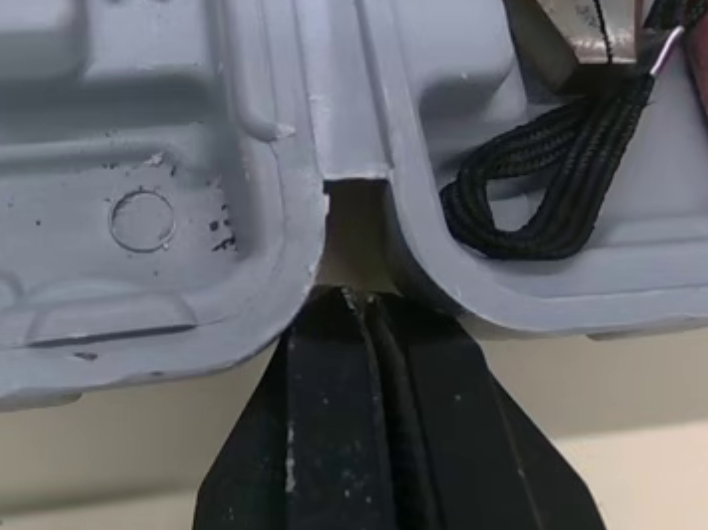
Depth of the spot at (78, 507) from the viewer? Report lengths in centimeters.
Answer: 9.3 centimetres
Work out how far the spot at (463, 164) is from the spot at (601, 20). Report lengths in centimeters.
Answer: 2.5 centimetres
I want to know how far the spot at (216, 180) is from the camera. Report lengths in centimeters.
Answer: 9.8 centimetres
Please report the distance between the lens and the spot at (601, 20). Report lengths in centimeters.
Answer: 10.0 centimetres
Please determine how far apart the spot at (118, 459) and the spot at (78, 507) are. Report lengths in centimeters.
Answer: 0.7 centimetres
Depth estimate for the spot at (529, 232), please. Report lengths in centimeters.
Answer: 9.1 centimetres
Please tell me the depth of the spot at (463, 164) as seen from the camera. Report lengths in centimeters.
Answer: 9.9 centimetres
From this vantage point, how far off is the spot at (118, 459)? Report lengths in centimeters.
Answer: 9.6 centimetres
